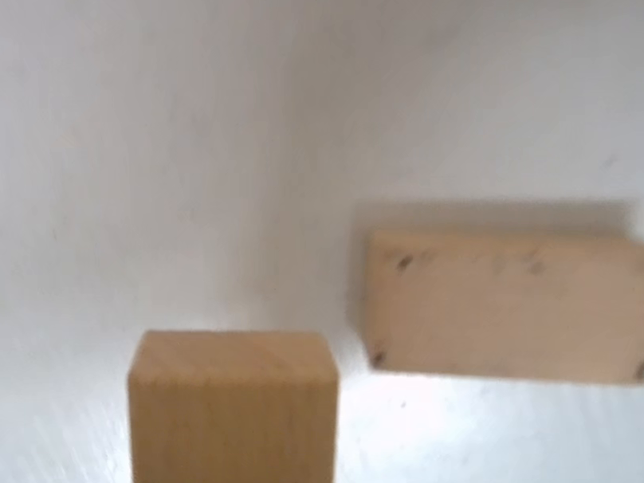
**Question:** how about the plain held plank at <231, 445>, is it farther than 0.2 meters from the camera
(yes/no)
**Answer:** no

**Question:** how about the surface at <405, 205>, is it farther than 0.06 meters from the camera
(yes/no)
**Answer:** yes

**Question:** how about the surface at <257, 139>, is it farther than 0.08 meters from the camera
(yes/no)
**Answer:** yes

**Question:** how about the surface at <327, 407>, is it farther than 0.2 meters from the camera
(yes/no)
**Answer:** no

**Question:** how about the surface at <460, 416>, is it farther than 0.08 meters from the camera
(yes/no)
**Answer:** yes

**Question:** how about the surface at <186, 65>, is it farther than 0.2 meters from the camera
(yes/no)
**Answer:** no

